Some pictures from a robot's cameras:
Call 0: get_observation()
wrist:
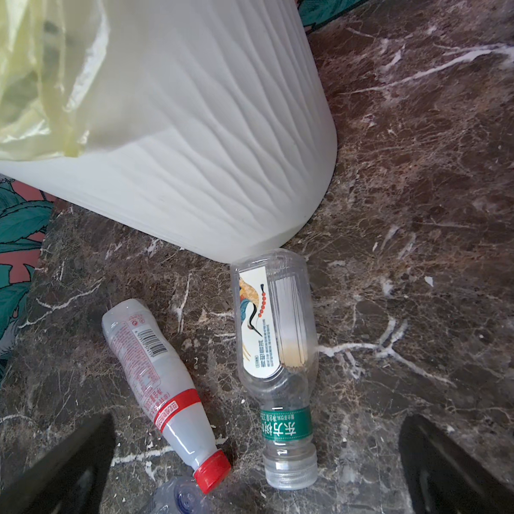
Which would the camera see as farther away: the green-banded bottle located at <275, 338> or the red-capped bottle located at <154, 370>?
red-capped bottle
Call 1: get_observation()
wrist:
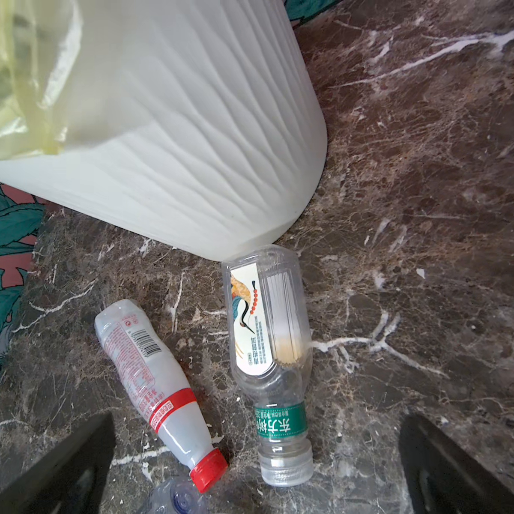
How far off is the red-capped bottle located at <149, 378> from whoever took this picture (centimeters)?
27.7
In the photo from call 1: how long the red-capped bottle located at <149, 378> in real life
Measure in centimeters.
19.9
